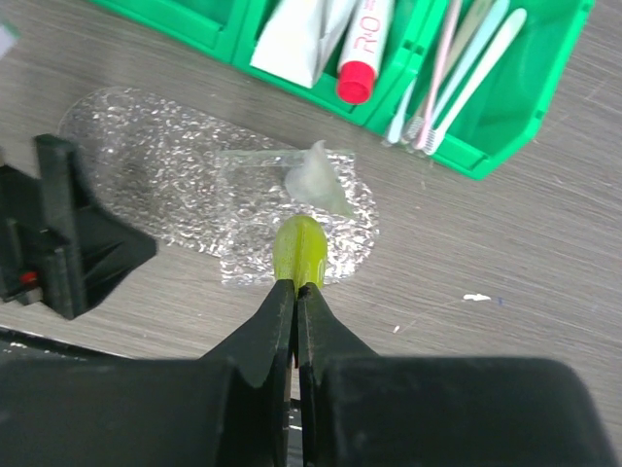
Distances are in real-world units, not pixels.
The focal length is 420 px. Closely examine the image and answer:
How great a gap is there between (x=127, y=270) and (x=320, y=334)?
0.22 m

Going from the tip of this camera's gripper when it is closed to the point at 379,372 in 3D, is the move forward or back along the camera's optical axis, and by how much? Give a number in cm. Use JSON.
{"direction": "back", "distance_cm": 11.6}

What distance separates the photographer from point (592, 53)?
421 millimetres

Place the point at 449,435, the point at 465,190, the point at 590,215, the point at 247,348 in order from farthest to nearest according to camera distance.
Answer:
1. the point at 590,215
2. the point at 465,190
3. the point at 247,348
4. the point at 449,435

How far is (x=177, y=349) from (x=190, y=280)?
0.220 feet

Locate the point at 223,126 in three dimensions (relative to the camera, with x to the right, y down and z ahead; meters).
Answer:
(-0.078, -0.094, 0.370)

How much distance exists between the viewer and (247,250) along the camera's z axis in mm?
380

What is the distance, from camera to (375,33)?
325mm

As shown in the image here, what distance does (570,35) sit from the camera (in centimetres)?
33.2

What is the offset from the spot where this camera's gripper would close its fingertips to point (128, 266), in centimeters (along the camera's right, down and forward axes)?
(-11.6, 0.2, 12.8)

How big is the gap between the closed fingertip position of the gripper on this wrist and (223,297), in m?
0.26

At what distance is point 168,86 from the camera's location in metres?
0.36

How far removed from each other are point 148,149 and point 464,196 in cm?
30.0

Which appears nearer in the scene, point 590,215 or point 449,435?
point 449,435

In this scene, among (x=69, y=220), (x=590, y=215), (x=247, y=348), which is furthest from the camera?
(x=590, y=215)

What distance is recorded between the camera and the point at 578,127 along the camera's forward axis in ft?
1.41

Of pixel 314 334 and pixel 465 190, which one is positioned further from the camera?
pixel 465 190

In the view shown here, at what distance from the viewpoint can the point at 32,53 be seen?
1.109ft

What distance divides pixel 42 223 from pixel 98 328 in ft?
0.62

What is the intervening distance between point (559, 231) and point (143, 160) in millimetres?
416

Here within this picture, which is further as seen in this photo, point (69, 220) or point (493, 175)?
point (493, 175)

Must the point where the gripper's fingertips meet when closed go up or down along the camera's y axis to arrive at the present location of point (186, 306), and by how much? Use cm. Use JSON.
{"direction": "down", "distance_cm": 4.8}

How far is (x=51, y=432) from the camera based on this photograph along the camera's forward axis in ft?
0.10

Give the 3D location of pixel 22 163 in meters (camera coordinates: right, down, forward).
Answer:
(-0.243, -0.059, 0.347)

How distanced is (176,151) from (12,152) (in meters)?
0.13

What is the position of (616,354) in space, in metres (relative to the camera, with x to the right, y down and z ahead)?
(0.344, 0.136, 0.474)

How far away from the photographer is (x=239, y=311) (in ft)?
1.29
